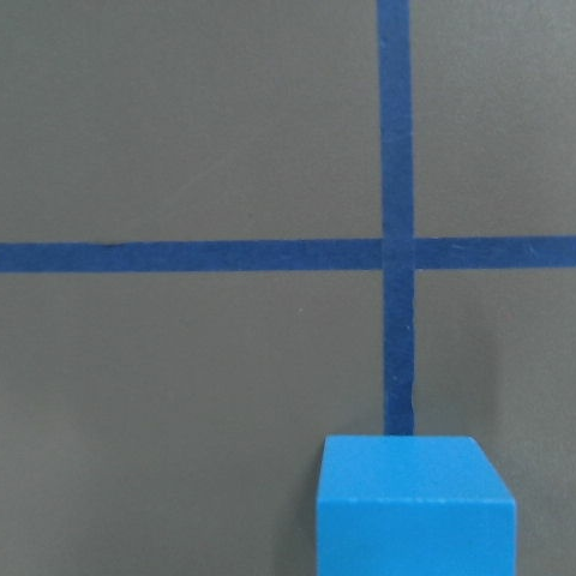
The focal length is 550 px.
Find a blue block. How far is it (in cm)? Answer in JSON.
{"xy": [411, 504], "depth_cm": 13.0}
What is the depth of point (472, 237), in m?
0.18
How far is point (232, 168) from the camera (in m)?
0.18
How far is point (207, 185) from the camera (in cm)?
18.2
